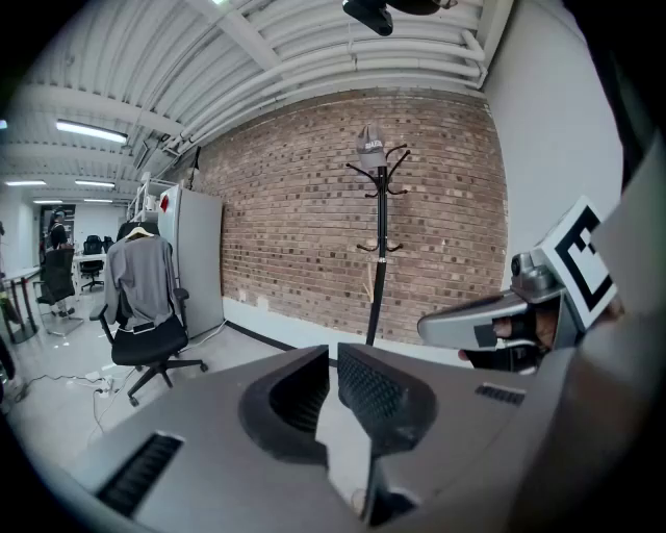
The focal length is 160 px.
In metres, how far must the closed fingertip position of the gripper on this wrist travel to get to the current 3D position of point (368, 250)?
0.81

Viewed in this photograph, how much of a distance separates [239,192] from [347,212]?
1272 millimetres

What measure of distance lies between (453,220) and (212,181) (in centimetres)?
273.6

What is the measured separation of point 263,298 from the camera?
60.88 inches

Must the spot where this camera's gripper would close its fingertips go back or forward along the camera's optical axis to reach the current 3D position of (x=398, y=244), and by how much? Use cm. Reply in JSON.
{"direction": "forward", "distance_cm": 99.6}

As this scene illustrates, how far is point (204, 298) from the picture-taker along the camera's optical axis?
146.8cm

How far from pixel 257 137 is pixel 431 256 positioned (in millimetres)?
2139

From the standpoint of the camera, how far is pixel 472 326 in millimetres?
90

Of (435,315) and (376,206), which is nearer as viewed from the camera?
(435,315)

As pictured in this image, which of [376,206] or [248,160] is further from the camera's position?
[248,160]

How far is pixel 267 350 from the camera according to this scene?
4.697ft

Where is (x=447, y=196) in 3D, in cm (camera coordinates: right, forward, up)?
(85.3, 95.2, 51.9)

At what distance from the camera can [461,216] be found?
93.7 cm

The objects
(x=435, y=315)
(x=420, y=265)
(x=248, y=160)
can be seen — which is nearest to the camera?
(x=435, y=315)

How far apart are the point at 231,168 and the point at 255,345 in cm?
209.0

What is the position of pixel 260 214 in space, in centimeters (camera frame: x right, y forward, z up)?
(-71.8, 146.1, 51.7)

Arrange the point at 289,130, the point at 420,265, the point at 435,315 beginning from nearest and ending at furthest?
the point at 435,315 < the point at 420,265 < the point at 289,130

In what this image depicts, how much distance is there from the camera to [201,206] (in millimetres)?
1308

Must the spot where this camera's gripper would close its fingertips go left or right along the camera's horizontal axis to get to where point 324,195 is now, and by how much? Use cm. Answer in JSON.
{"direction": "left", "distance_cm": 7.5}

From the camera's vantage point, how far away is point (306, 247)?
1.34m

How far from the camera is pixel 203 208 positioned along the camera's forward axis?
1.33 metres

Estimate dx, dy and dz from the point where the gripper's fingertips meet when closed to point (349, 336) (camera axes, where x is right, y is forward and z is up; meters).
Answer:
(0.139, 1.191, -0.562)

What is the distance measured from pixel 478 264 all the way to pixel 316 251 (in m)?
1.28

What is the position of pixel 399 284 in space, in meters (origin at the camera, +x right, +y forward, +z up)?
(0.505, 1.132, -0.139)

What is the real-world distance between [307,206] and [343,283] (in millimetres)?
726

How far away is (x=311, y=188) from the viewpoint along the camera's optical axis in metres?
1.27
